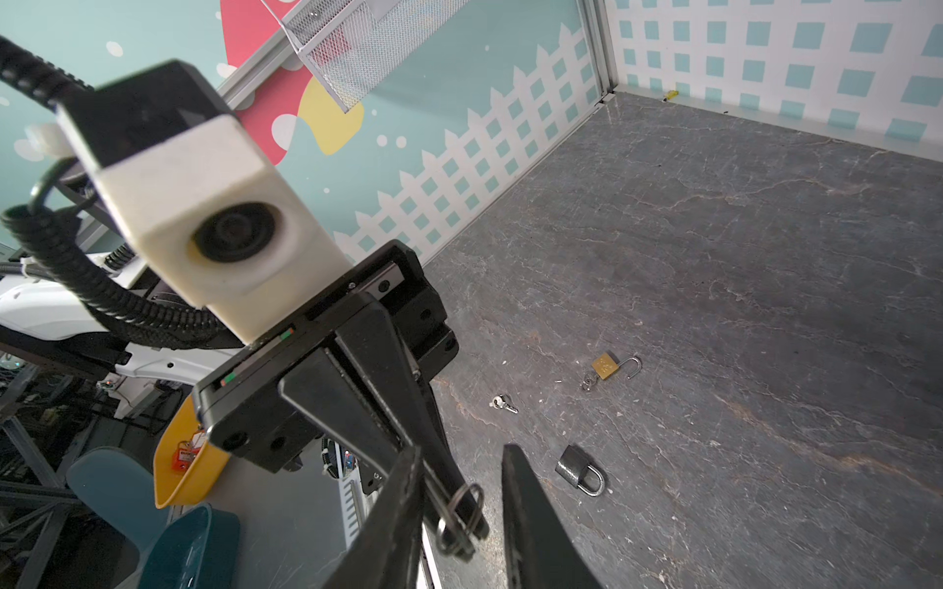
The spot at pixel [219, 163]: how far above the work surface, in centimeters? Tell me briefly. Measured up from the work surface, the spot at pixel [219, 163] is at 41.9 cm.
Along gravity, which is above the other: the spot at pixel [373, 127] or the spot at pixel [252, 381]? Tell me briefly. The one that's higher is the spot at pixel [252, 381].
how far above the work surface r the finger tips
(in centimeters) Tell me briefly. The tool tip's height over the work surface is 33.8 cm.
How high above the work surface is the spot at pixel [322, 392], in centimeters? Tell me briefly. Relative to the work surface, the height of the spot at pixel [322, 392] is 35.5 cm.
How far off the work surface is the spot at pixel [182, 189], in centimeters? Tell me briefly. The spot at pixel [182, 189] is 42.1 cm above the work surface.
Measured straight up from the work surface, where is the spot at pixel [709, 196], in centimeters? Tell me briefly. Measured up from the work surface, the spot at pixel [709, 196] is at 0.0 cm.
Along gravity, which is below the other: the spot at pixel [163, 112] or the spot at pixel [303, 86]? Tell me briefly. The one that's lower is the spot at pixel [303, 86].
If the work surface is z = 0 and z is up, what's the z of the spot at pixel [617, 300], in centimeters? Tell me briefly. Measured up from the work surface, the spot at pixel [617, 300] is at 0.0 cm.
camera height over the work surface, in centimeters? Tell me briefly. The lens's height over the work surface is 42.9 cm.
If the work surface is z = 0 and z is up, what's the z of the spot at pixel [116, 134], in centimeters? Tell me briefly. Measured up from the work surface, the spot at pixel [116, 134] is at 43.3 cm.
